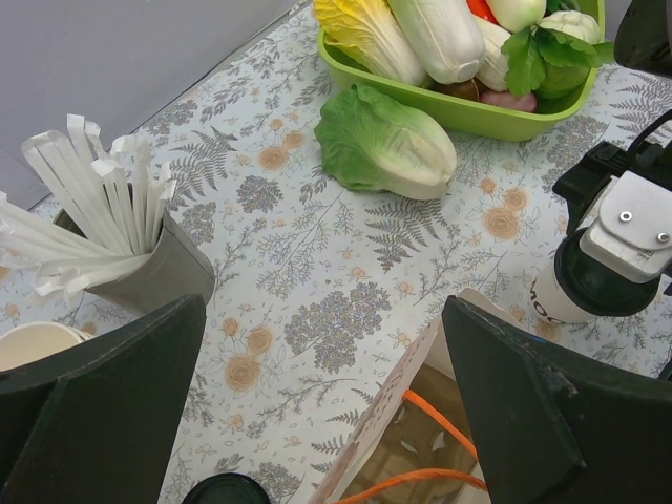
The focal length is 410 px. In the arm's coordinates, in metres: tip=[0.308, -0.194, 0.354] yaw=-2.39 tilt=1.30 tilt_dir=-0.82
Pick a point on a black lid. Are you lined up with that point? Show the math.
Black lid: pixel (238, 483)
Going straight down, the gripper lands at: (333, 395)
Error right in the picture ~ -0.094 m
Error up in the picture ~ -0.086 m
Picture right, in the arm's axes = (cos(yaw), sin(yaw)) = (cos(-2.39), sin(-2.39)) = (-0.731, -0.683)
Picture up, in the arm's axes = (-sin(yaw), cos(yaw)) = (0.683, -0.731)
Move = error right * picture right + error up * picture up = -0.094 * (-0.731, -0.683) + (-0.086) * (0.683, -0.731) = (0.010, 0.127) m
New position = tip + move = (0.308, -0.194) + (0.010, 0.127) = (0.318, -0.067) m
Length of the move = sqrt(0.010**2 + 0.127**2) = 0.127 m
Lined up (within 0.02 m)? 0.127 >= 0.02, so no
